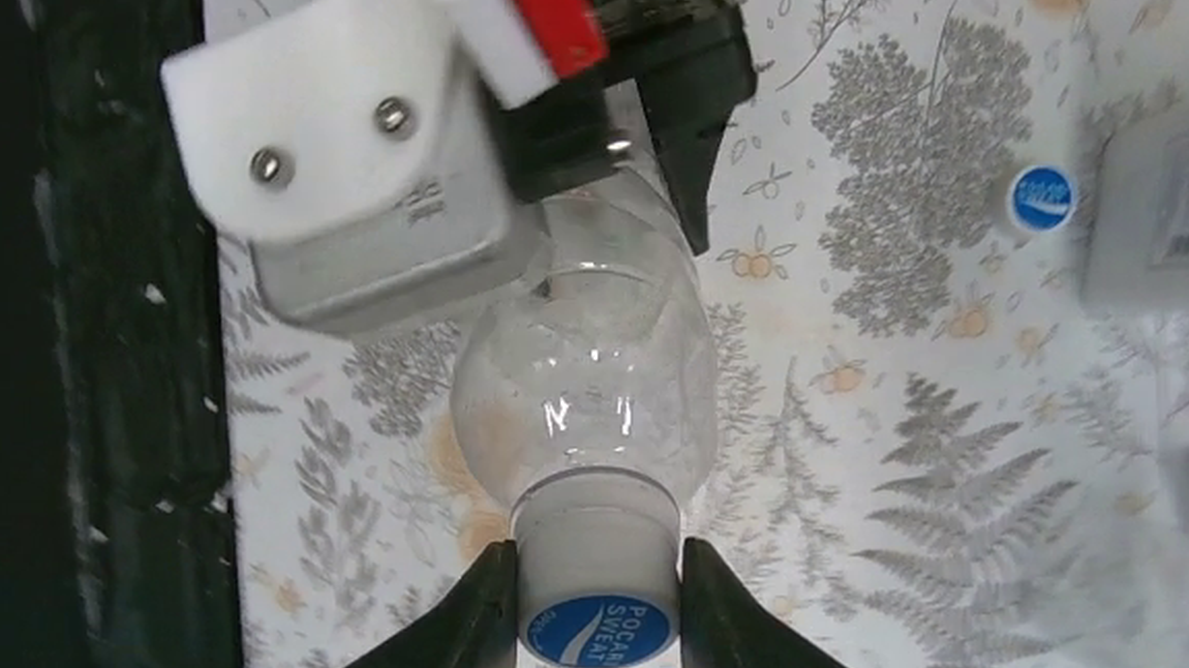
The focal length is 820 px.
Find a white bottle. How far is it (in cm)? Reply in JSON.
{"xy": [1181, 234], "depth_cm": 28.2}
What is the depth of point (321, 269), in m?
0.118
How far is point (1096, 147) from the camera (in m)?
0.334
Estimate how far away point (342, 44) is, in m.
0.111
